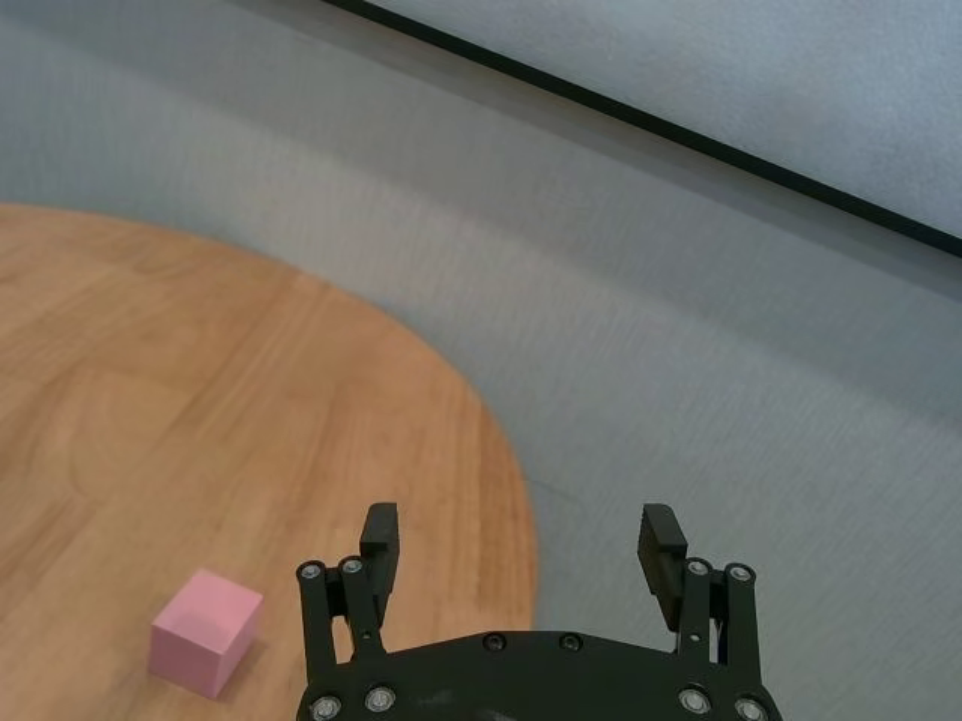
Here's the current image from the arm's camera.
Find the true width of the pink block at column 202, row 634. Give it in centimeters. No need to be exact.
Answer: 4 centimeters
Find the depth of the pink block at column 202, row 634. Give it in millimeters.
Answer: 224 millimeters
